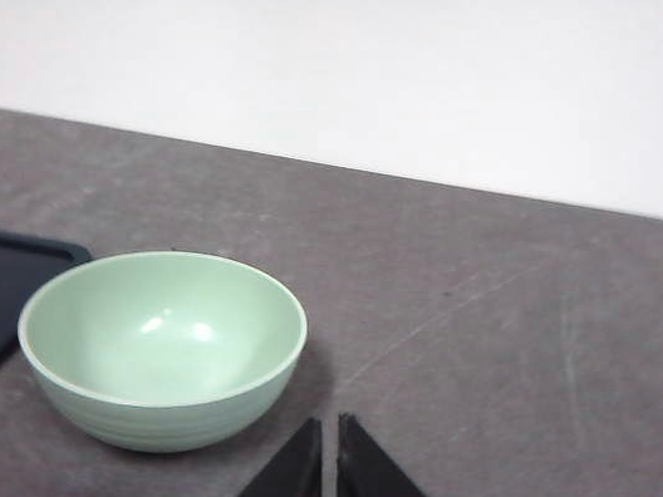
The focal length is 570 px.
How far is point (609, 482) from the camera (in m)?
0.306
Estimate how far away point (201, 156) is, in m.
0.677
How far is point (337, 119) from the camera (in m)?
0.691
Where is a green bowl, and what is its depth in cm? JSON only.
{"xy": [162, 347], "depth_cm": 34.9}
